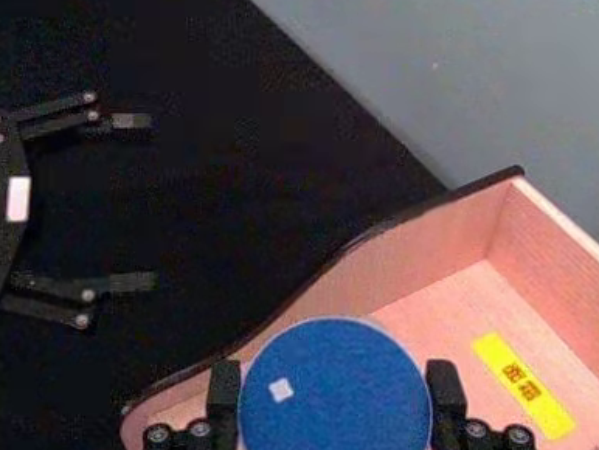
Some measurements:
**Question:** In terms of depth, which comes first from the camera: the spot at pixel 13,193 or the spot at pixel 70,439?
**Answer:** the spot at pixel 13,193

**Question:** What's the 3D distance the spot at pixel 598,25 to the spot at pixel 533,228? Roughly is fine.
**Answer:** 0.12 metres

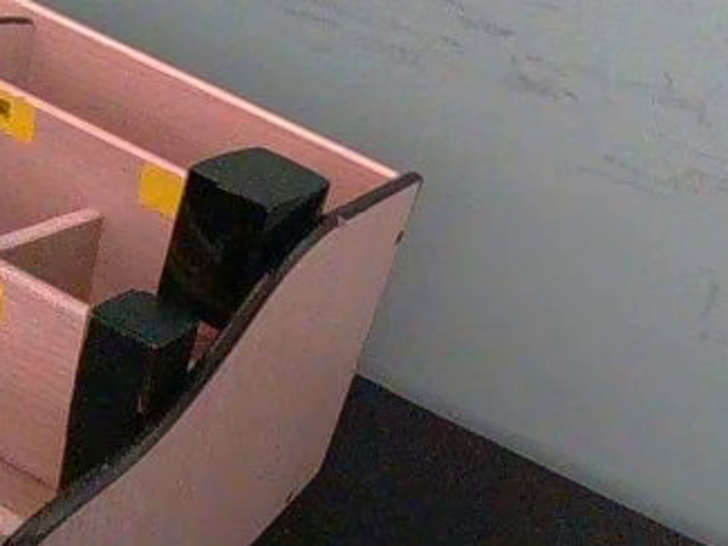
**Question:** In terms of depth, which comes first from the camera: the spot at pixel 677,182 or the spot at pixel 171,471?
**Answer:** the spot at pixel 171,471

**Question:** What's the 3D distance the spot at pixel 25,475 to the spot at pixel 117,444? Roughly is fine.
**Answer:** 0.06 metres

